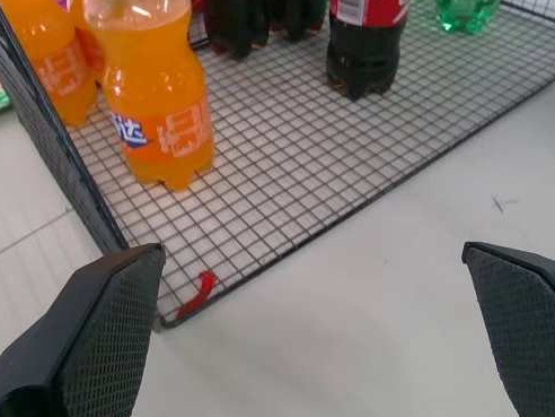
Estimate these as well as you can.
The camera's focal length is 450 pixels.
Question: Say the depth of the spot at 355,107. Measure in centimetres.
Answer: 36 centimetres

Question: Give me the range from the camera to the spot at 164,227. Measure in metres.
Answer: 0.28 metres

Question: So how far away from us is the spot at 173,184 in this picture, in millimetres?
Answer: 301 millimetres

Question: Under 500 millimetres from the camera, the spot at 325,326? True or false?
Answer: true

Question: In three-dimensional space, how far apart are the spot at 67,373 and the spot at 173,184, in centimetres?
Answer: 25 centimetres

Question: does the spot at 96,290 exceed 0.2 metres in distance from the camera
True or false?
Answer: false

